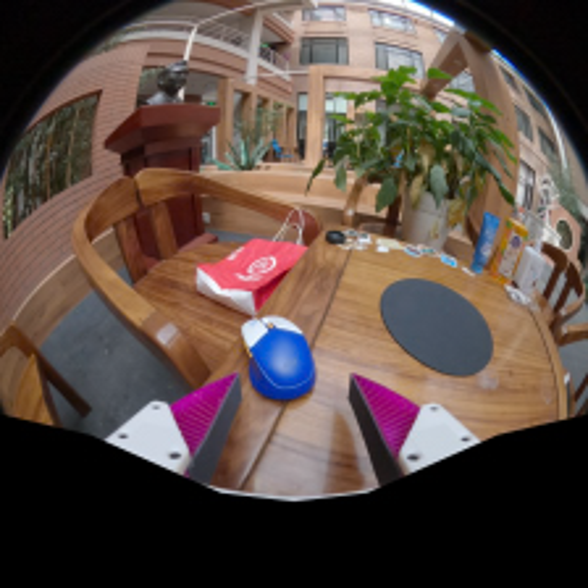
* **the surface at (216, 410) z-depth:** 10.8 centimeters
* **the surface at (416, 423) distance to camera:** 8.3 centimeters
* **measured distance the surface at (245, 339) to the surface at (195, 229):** 158.0 centimeters
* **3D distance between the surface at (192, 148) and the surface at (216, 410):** 159.9 centimeters
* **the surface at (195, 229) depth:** 155.4 centimeters
